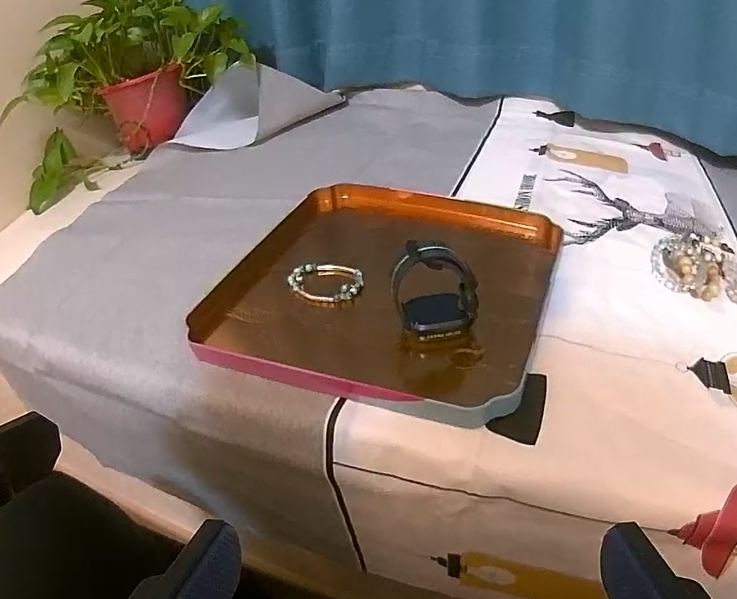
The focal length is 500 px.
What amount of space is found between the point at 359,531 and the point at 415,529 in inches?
2.16

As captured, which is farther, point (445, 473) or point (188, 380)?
point (188, 380)

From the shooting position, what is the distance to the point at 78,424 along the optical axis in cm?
46.2

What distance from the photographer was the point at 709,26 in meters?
0.506

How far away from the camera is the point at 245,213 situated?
0.543 metres

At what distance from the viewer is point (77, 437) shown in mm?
494

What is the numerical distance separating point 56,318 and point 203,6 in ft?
2.188

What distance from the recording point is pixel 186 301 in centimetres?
42.3

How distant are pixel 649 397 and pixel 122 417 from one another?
0.413m

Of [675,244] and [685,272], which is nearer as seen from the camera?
[685,272]

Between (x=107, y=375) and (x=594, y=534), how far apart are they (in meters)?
0.376

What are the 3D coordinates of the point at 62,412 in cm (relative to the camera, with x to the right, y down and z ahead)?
(-33.7, 10.8, 46.8)

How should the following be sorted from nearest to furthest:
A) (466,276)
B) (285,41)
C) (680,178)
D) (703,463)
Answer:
(703,463), (466,276), (680,178), (285,41)

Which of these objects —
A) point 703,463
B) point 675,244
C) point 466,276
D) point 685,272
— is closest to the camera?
point 703,463

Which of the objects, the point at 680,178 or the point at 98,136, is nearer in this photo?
the point at 680,178

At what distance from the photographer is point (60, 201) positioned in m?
0.713

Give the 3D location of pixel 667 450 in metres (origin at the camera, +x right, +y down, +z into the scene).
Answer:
(0.178, 0.085, 0.253)

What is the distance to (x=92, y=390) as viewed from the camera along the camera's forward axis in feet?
1.277

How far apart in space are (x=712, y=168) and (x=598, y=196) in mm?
268

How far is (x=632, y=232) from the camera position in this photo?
0.451 metres

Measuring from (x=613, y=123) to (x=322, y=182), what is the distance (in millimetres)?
451

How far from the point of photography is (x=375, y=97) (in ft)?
2.785

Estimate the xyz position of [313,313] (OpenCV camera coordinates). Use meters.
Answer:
(-0.042, 0.010, 0.386)
